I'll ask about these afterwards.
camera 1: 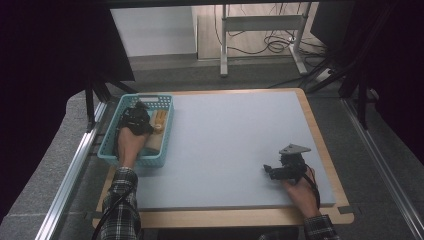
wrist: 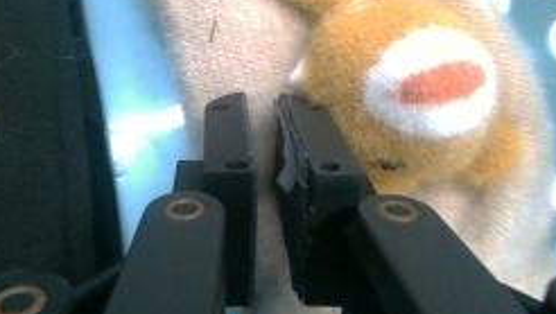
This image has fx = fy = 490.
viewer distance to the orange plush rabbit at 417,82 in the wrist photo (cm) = 9.5
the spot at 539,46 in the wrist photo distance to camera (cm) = 10.7
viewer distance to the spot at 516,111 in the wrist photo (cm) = 10.2
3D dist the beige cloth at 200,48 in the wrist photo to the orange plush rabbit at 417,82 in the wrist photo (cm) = 5.2
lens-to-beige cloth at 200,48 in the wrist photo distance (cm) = 11.8
